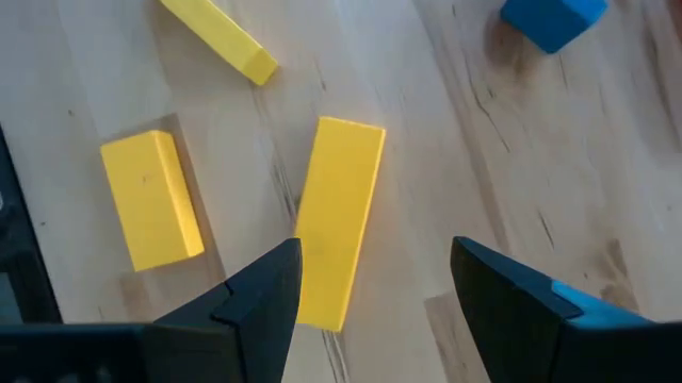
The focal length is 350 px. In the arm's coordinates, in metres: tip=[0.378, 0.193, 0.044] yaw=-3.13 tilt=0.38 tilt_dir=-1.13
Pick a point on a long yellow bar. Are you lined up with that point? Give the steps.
Long yellow bar: at (338, 219)
Spot straight below the gripper: (388, 231)
Error right in the image ≈ -0.021 m
Error up in the image ≈ 0.006 m
Image right, in the arm's axes = (cos(yaw), sin(yaw)) = (cos(-3.13), sin(-3.13)) = (-1.000, -0.012)
Image up, in the arm's axes = (-sin(yaw), cos(yaw)) = (0.012, -1.000)
Move = error right · image right + error up · image up = -0.021 · (-1.000, -0.012) + 0.006 · (0.012, -1.000) = (0.021, -0.006) m
Target = tip + move = (0.378, 0.193) + (0.021, -0.006) = (0.399, 0.187) m
Length of the move = √(0.021² + (-0.006)²) = 0.022 m
Lined up (within 0.02 m)? 0.022 ≥ 0.02, so no
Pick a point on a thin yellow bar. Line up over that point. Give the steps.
Thin yellow bar: at (215, 37)
Spot straight below the gripper: (388, 231)
Error right in the image ≈ -0.070 m
Error up in the image ≈ 0.081 m
Image right, in the arm's axes = (cos(yaw), sin(yaw)) = (cos(-3.13), sin(-3.13)) = (-1.000, -0.012)
Image up, in the arm's axes = (-sin(yaw), cos(yaw)) = (0.012, -1.000)
Move = error right · image right + error up · image up = -0.070 · (-1.000, -0.012) + 0.081 · (0.012, -1.000) = (0.071, -0.080) m
Target = tip + move = (0.378, 0.193) + (0.071, -0.080) = (0.449, 0.113) m
Length of the move = √(0.071² + (-0.080)²) = 0.107 m
Lined up already (within 0.02 m)? 0.107 ≥ 0.02, so no
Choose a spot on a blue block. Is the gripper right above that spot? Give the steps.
Blue block: at (553, 18)
Spot straight below the gripper: (388, 231)
Error right in the image ≈ 0.061 m
Error up in the image ≈ 0.083 m
Image right, in the arm's axes = (cos(yaw), sin(yaw)) = (cos(-3.13), sin(-3.13)) = (-1.000, -0.012)
Image up, in the arm's axes = (-sin(yaw), cos(yaw)) = (0.012, -1.000)
Move = error right · image right + error up · image up = 0.061 · (-1.000, -0.012) + 0.083 · (0.012, -1.000) = (-0.060, -0.084) m
Target = tip + move = (0.378, 0.193) + (-0.060, -0.084) = (0.318, 0.109) m
Length of the move = √((-0.060)² + (-0.084)²) = 0.103 m
Lined up (within 0.02 m)? 0.103 ≥ 0.02, so no
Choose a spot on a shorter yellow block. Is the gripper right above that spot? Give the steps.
Shorter yellow block: at (152, 199)
Spot straight below the gripper: (388, 231)
Error right in the image ≈ -0.105 m
Error up in the image ≈ 0.013 m
Image right, in the arm's axes = (cos(yaw), sin(yaw)) = (cos(-3.13), sin(-3.13)) = (-1.000, -0.012)
Image up, in the arm's axes = (-sin(yaw), cos(yaw)) = (0.012, -1.000)
Move = error right · image right + error up · image up = -0.105 · (-1.000, -0.012) + 0.013 · (0.012, -1.000) = (0.105, -0.012) m
Target = tip + move = (0.378, 0.193) + (0.105, -0.012) = (0.483, 0.181) m
Length of the move = √(0.105² + (-0.012)²) = 0.106 m
Lined up (within 0.02 m)? 0.106 ≥ 0.02, so no
